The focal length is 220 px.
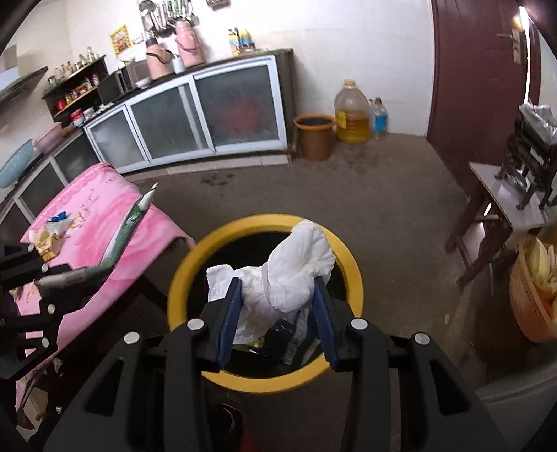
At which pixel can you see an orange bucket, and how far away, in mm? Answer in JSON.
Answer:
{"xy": [315, 137], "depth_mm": 1219}

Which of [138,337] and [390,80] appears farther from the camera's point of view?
[390,80]

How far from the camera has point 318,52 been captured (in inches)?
46.93

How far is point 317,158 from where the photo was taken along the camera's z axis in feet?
4.411

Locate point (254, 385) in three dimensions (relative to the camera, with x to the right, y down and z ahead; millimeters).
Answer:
(-25, 172, 188)

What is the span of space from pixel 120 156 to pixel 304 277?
200.2cm

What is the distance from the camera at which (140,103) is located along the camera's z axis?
1.076 metres

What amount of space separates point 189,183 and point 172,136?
366 mm

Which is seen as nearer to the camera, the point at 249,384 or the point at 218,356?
the point at 218,356

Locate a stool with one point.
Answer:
(498, 209)

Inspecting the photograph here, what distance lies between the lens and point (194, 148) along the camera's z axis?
4.424 feet

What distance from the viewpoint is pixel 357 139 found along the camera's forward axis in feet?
4.771

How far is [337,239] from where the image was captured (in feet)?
1.014

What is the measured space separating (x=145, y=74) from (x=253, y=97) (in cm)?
111.4

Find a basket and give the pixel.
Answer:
(533, 298)

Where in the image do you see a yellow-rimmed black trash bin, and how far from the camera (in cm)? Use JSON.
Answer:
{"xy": [351, 273], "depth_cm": 27.1}

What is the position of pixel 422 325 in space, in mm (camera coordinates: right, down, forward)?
(518, 357, 597)

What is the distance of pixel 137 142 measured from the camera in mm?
1312

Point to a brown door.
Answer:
(474, 84)

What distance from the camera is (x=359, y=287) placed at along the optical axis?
25.4 cm

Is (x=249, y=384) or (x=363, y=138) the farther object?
(x=363, y=138)

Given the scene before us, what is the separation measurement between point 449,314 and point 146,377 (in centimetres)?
93.2

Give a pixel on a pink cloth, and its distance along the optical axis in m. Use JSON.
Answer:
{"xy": [100, 217], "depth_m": 0.371}
